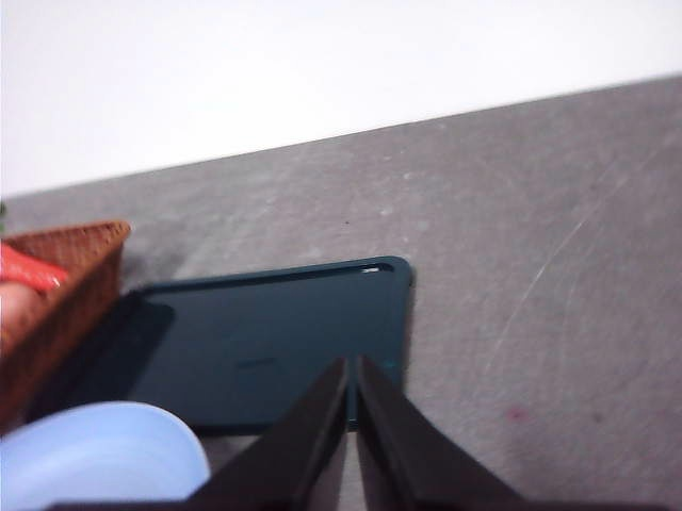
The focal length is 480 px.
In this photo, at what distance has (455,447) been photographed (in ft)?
0.256

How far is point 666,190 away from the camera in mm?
392

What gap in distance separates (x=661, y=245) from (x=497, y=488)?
33.4 centimetres

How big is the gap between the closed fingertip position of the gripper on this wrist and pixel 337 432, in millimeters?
28

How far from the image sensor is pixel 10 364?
0.326 m

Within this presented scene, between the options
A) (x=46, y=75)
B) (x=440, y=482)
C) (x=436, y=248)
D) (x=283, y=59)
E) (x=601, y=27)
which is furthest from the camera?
(x=46, y=75)

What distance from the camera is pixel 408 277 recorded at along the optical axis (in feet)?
1.194

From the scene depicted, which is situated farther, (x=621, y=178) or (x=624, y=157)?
(x=624, y=157)

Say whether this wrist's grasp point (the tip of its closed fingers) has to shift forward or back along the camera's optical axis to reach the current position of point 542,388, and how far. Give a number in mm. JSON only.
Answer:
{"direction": "forward", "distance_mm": 137}

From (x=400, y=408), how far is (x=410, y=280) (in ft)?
0.903

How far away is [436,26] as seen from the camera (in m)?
0.634

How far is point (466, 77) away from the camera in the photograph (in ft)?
2.167

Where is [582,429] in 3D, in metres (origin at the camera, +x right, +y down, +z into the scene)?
(0.113, 0.085, 0.234)

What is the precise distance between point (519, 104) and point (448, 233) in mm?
333

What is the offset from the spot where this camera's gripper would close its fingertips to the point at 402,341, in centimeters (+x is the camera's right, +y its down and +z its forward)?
(3.3, 2.6, 18.3)

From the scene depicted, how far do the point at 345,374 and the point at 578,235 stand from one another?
1.029 feet

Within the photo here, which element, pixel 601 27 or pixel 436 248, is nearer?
pixel 436 248

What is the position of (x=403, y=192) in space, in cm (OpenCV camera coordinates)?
(5.7, -6.6, 51.0)

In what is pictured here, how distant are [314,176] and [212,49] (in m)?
0.260

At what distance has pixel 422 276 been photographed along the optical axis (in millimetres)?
374

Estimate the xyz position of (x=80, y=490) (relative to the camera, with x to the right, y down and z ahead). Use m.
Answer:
(-0.155, 0.137, 0.277)

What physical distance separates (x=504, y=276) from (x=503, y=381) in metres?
0.101

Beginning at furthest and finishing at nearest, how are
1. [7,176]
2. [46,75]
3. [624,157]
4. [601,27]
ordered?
[7,176] > [46,75] > [601,27] > [624,157]

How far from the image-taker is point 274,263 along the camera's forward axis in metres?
0.444

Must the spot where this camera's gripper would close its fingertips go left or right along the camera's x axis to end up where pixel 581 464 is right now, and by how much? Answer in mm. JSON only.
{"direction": "right", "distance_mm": 104}

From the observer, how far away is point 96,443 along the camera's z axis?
29.6 centimetres

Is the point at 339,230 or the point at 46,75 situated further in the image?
the point at 46,75
